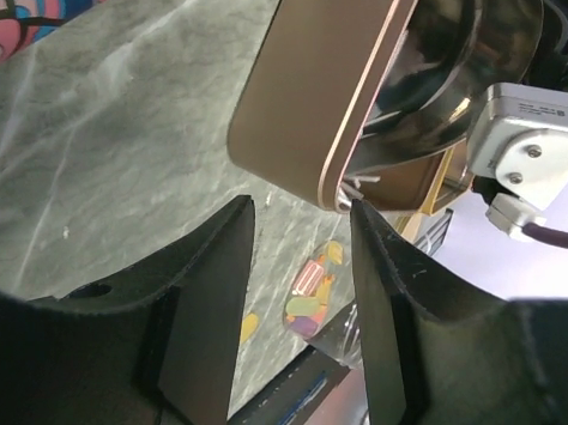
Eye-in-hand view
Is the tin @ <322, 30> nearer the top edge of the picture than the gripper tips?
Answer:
yes
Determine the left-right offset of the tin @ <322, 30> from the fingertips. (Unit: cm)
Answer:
0.6 cm to the right
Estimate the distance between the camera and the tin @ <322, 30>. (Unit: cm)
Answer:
20.0 cm
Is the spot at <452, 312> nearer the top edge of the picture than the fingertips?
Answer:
no
